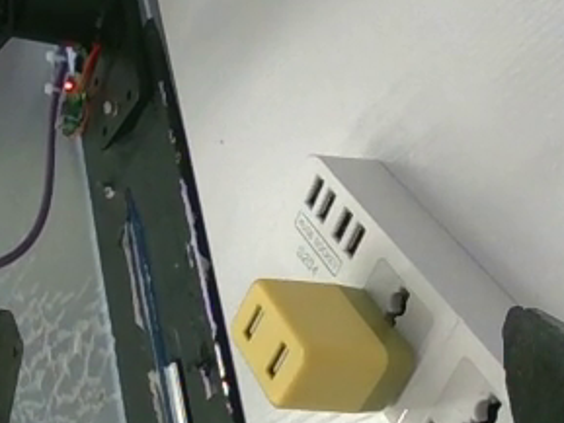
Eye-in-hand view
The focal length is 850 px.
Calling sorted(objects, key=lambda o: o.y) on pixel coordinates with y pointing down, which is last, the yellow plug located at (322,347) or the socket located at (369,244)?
the yellow plug
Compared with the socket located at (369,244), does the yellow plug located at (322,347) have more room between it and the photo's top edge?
yes
